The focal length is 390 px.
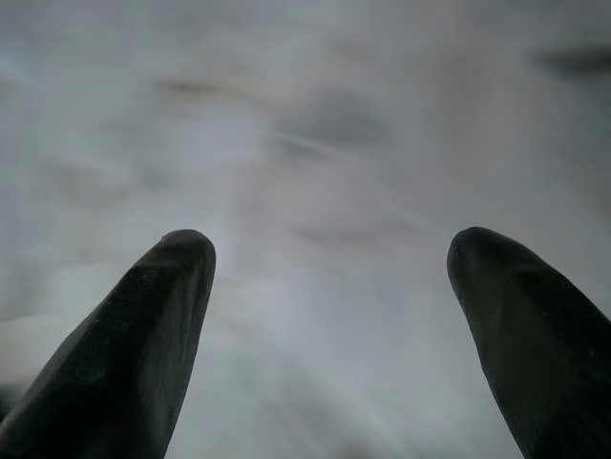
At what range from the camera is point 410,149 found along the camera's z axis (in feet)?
2.52

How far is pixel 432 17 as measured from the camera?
78.7 cm

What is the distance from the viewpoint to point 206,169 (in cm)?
97.8

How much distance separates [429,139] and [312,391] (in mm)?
559

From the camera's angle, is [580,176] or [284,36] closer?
[580,176]

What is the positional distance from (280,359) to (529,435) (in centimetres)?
79.2

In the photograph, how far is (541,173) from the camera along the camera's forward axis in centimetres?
72.5

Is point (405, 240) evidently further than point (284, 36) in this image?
No

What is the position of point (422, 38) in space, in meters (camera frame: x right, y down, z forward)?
(0.241, -0.385, 0.789)

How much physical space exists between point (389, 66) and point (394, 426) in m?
0.72

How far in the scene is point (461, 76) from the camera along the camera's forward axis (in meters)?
0.75

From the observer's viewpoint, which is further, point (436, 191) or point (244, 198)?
point (244, 198)

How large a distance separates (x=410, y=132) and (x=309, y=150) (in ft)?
0.72

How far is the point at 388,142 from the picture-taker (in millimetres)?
786

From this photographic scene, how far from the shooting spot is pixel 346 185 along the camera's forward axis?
80.9cm

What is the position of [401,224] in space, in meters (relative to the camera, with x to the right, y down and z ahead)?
(0.188, -0.003, 0.756)

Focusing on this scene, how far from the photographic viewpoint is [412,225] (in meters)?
0.75

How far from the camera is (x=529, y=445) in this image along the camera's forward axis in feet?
0.22

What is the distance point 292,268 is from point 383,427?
36.1cm

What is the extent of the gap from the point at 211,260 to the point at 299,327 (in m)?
0.73

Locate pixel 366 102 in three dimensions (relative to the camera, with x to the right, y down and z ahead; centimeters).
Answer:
(12.9, -26.1, 81.6)
